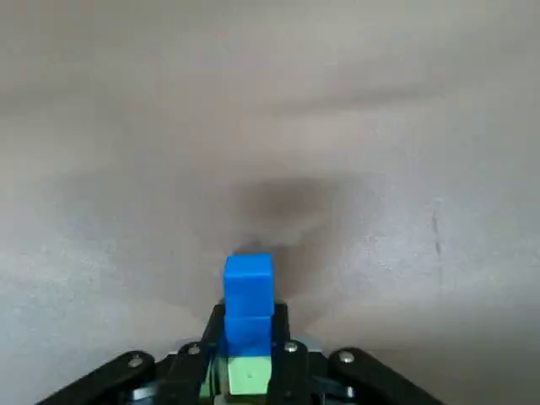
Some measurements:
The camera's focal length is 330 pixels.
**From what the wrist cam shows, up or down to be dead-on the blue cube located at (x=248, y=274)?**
up

